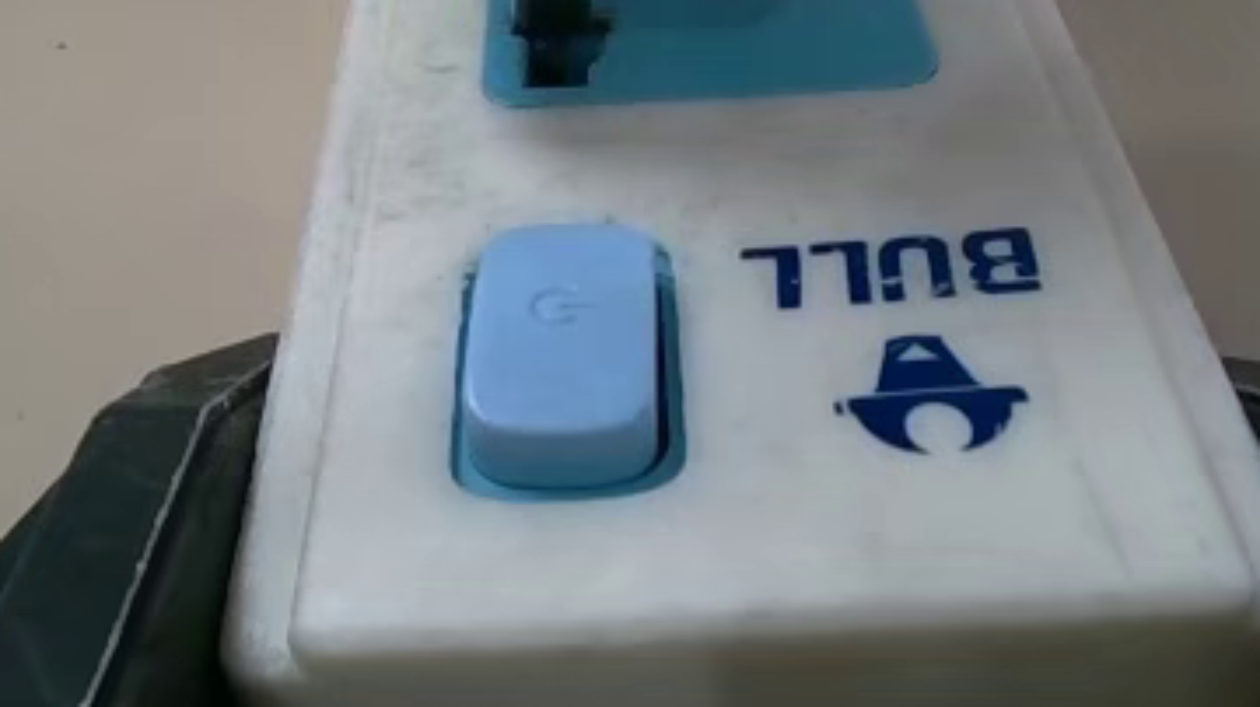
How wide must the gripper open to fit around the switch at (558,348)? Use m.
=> 0.010 m
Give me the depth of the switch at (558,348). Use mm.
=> 73 mm
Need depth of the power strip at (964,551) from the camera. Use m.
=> 0.067 m
